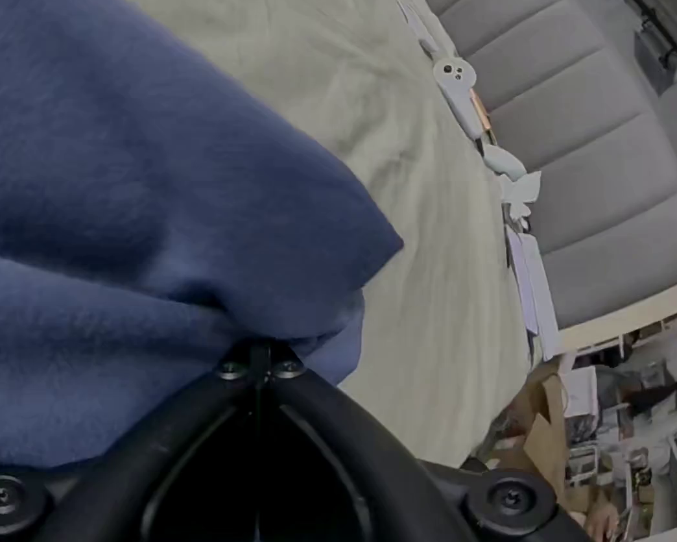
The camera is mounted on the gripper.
Input: Camera distance of pixel (532, 73)?
[a] 655 millimeters
[b] 371 millimeters
Output: [a] 655 millimeters
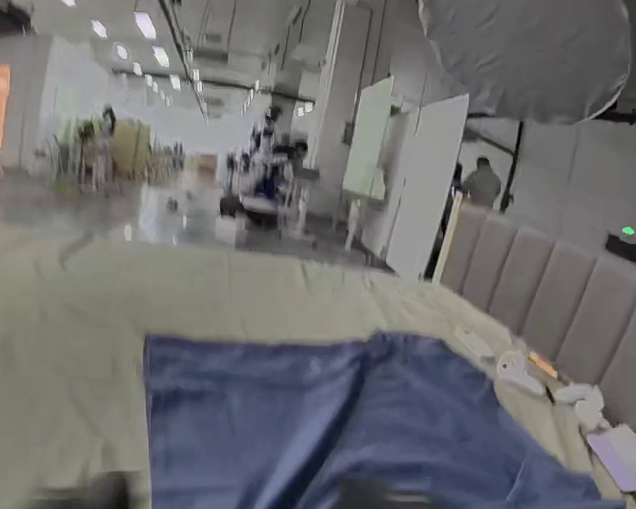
Input: Camera distance of pixel (494, 294)?
[a] 1713 millimeters
[b] 784 millimeters
[c] 1159 millimeters
[d] 2532 millimeters
Output: [c] 1159 millimeters
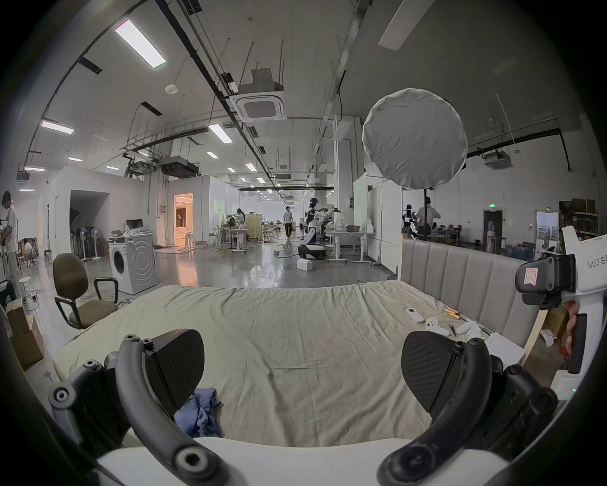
Input: Camera distance of pixel (410, 240)?
[a] 458 millimeters
[b] 1195 millimeters
[c] 740 millimeters
Output: [b] 1195 millimeters
